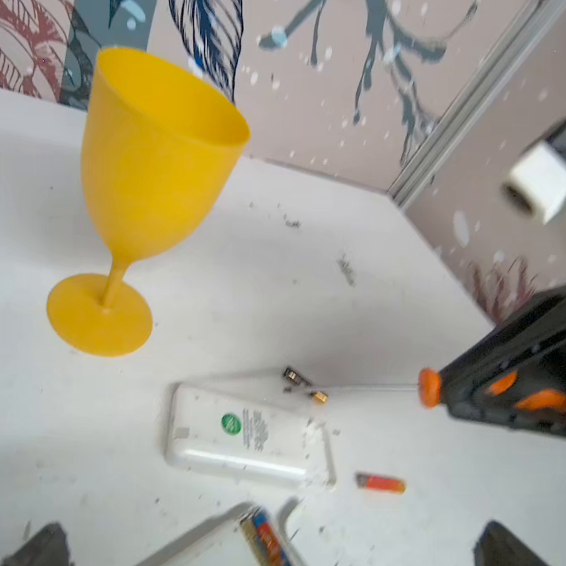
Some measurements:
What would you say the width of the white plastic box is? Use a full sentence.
Measured across, the white plastic box comes to 2.0 inches.

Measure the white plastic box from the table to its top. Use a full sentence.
The white plastic box stands 0.7 inches high.

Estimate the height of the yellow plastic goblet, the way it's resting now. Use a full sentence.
The yellow plastic goblet stands 6.5 inches high.

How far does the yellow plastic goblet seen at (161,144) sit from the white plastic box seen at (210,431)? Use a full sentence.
The Euclidean distance from the white plastic box seen at (210,431) to the yellow plastic goblet seen at (161,144) measures 6.7 inches.

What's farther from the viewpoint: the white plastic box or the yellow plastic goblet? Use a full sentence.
Of the white plastic box and the yellow plastic goblet, the one farther from the camera is the white plastic box.

